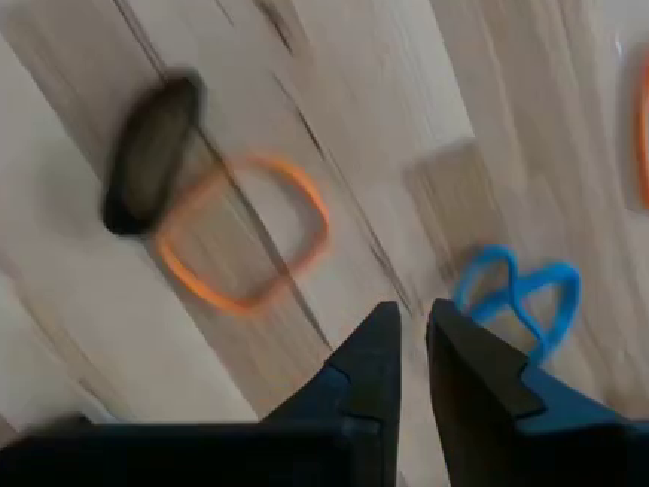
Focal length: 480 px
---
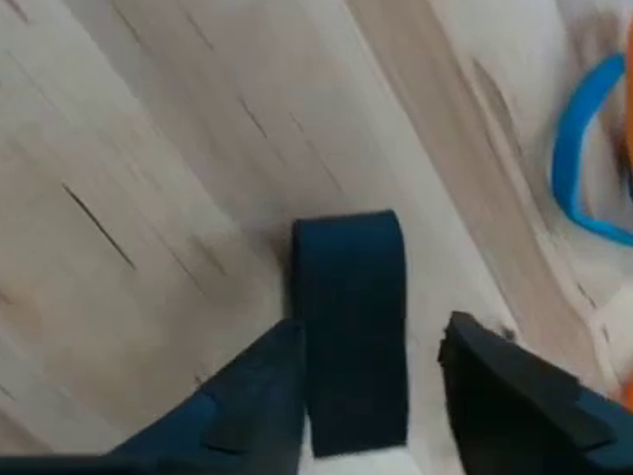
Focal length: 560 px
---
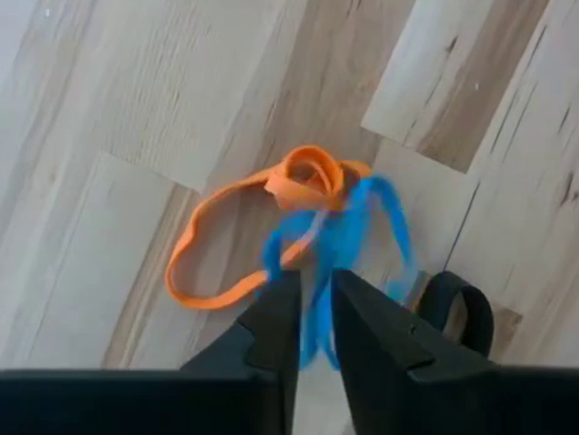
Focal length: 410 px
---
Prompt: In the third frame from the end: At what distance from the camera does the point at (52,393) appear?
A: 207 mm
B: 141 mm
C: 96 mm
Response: A

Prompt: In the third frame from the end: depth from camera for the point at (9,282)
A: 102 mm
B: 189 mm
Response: B

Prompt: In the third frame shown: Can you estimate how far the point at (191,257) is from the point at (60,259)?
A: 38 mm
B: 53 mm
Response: B

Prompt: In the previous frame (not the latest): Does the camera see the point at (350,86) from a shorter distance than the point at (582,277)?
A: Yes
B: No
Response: A

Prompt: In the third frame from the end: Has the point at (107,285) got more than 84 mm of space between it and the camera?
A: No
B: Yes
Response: B

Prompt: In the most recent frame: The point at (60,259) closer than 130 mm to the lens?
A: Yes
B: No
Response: B

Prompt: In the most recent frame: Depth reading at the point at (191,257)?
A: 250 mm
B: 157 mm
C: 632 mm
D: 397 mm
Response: B

